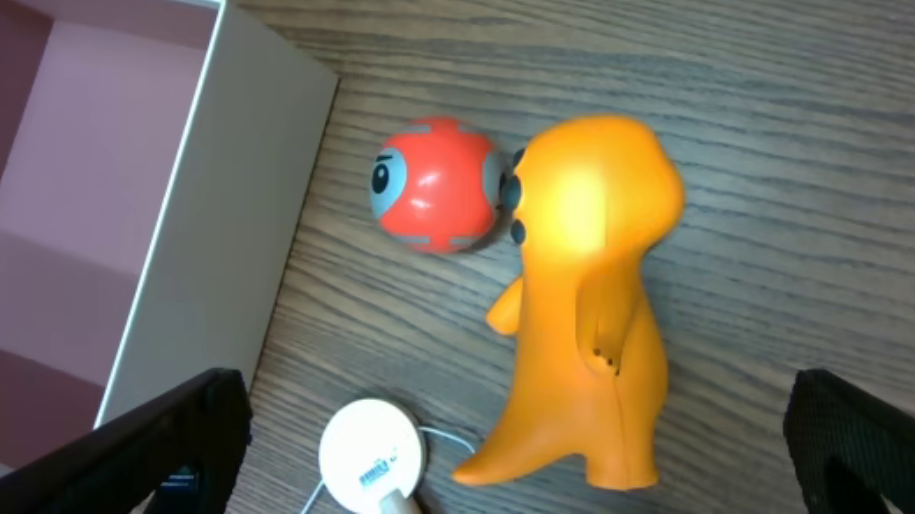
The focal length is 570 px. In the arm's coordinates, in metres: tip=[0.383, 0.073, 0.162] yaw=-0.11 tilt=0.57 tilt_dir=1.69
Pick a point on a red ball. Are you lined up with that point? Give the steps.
Red ball: pixel (437, 168)
Going straight down, the gripper lands at: (555, 331)
Offset right in the picture ~ -0.047 m
Offset up in the picture ~ 0.061 m
Picture right, in the arm's axes = (cos(yaw), sin(yaw)) = (cos(-0.11), sin(-0.11)) = (0.994, -0.110)
Picture up, in the arm's axes = (-sin(yaw), cos(yaw)) = (0.110, 0.994)
Move = offset right * picture right + offset up * picture up = -0.047 * (0.994, -0.110) + 0.061 * (0.110, 0.994) = (-0.040, 0.066) m
Goal = tip + move = (0.383, 0.073) + (-0.040, 0.066) = (0.343, 0.139) m
Length of the move = sqrt((-0.040)**2 + 0.066**2) = 0.077 m
Lined up (within 0.02 m)? 0.077 >= 0.02, so no
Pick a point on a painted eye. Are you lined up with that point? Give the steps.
Painted eye: pixel (391, 169)
Going straight down, the gripper lands at: (555, 331)
Offset right in the picture ~ -0.065 m
Offset up in the picture ~ 0.060 m
Picture right, in the arm's axes = (cos(yaw), sin(yaw)) = (cos(-0.11), sin(-0.11)) = (0.994, -0.110)
Picture up, in the arm's axes = (-sin(yaw), cos(yaw)) = (0.110, 0.994)
Move = offset right * picture right + offset up * picture up = -0.065 * (0.994, -0.110) + 0.060 * (0.110, 0.994) = (-0.058, 0.067) m
Goal = tip + move = (0.383, 0.073) + (-0.058, 0.067) = (0.325, 0.140) m
Length of the move = sqrt((-0.058)**2 + 0.067**2) = 0.089 m
Lined up (within 0.02 m)? 0.089 >= 0.02, so no
